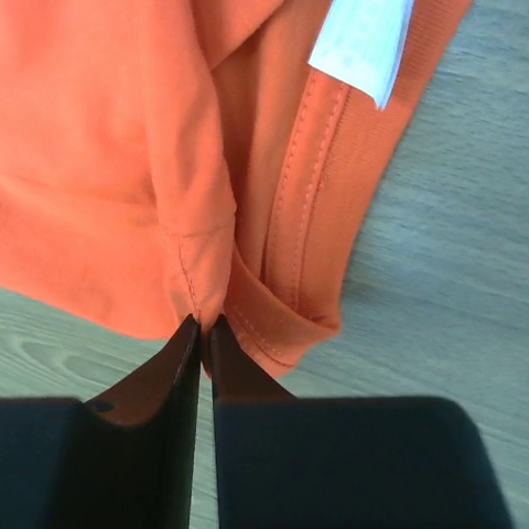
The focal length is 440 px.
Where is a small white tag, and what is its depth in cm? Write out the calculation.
Location: (357, 50)
Opposite edges: (321, 29), (401, 56)
Span in the image = sqrt((401 - 321)^2 + (56 - 29)^2) = 84 px
Actual span ≈ 2.0 cm
Distance from the camera = focal length * actual span / span in the image = 440 * 2.0 / 84 = 10.5 cm
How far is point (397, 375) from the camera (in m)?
0.163
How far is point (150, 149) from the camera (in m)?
0.129
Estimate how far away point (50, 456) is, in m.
0.032
